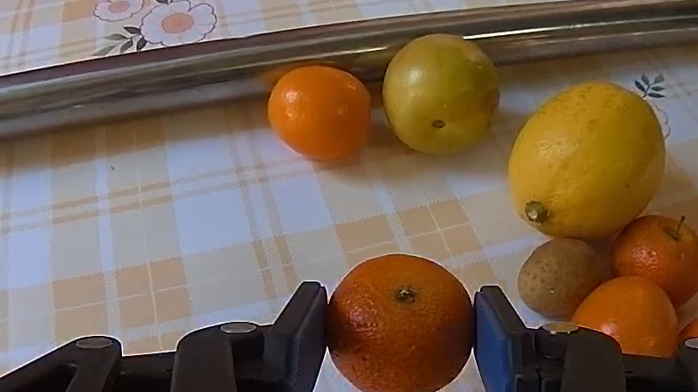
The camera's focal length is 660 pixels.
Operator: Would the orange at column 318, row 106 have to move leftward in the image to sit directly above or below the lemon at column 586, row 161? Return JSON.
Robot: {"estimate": "no"}
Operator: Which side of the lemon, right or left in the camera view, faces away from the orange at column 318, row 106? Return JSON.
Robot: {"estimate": "right"}
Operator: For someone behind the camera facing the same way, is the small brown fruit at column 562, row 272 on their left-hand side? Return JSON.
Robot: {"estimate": "no"}
